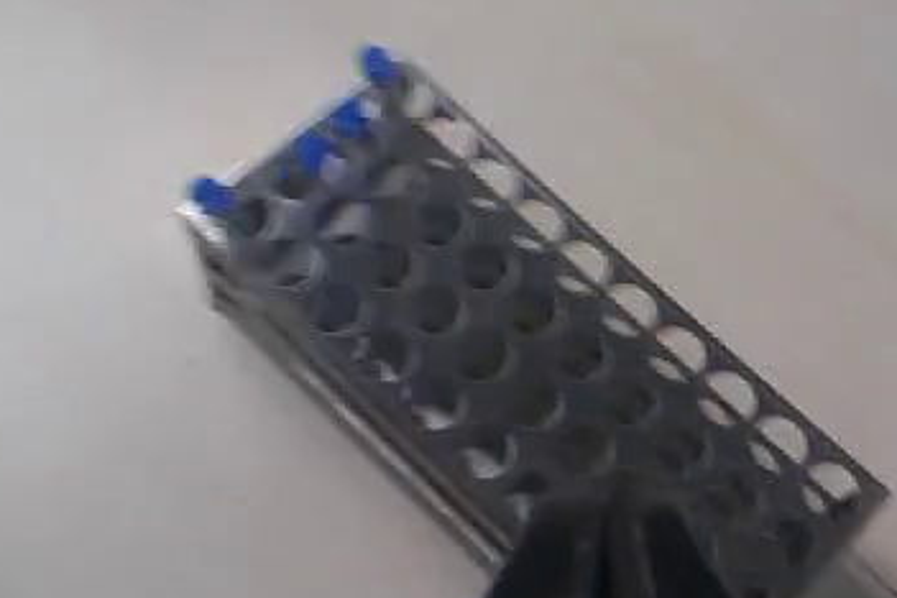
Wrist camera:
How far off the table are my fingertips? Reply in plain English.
To bring its tips level with the table, the hand must descend 41.0 cm.
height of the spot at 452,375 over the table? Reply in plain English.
Relative to the table, the height of the spot at 452,375 is 8.5 cm.
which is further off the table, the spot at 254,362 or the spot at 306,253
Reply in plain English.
Of the spot at 254,362 and the spot at 306,253, the spot at 306,253 is higher.
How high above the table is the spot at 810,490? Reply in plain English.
Relative to the table, the height of the spot at 810,490 is 8.7 cm.
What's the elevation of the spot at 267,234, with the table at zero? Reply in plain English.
Relative to the table, the height of the spot at 267,234 is 8.6 cm.
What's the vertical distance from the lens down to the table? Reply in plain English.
The lens's height over the table is 53.1 cm.
